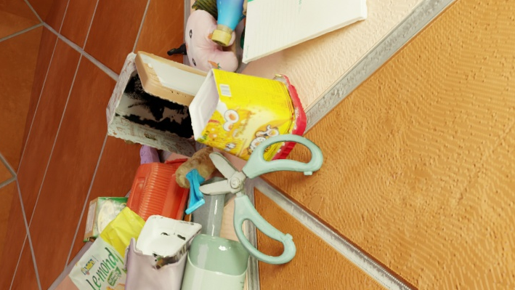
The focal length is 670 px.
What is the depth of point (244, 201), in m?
0.82
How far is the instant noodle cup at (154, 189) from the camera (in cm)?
119.2
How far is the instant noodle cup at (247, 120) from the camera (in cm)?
89.3
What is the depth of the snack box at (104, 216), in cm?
132.4
